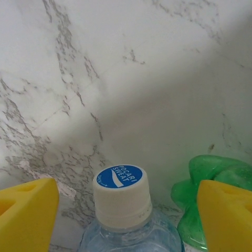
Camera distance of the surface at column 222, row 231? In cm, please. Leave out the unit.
7.2
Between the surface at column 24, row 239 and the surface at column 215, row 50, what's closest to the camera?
surface at column 24, row 239
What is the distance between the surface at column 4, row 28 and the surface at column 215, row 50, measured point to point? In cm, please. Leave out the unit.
13.2
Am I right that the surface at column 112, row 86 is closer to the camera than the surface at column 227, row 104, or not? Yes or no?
yes
